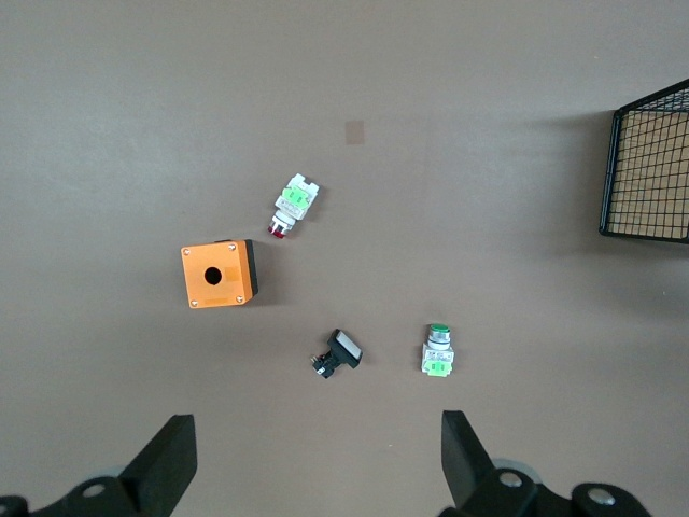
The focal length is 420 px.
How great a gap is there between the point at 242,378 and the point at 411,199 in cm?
34.4

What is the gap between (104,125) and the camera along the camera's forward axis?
0.555m

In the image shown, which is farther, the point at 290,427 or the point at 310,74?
the point at 290,427

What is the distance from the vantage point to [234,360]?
0.591 metres

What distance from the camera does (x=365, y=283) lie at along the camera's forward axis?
566 millimetres

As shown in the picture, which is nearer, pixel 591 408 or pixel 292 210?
pixel 292 210

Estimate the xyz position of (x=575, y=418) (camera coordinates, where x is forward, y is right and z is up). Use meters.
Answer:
(0.575, 0.316, -0.216)

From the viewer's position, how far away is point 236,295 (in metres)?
0.513

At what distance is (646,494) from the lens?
1.917 ft

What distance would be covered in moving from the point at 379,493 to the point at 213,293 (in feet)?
1.244

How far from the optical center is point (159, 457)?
122 millimetres

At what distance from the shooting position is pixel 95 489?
103 mm

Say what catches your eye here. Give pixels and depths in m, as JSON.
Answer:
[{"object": "orange box", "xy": [219, 274], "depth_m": 0.528}, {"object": "red button", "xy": [291, 205], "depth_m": 0.530}]

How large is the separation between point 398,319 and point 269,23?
1.375ft

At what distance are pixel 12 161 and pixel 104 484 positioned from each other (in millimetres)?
642

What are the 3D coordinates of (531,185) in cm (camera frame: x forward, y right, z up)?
(53.6, 23.7, 10.0)

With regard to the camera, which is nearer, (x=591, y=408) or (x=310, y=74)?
(x=310, y=74)

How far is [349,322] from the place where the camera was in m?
0.574
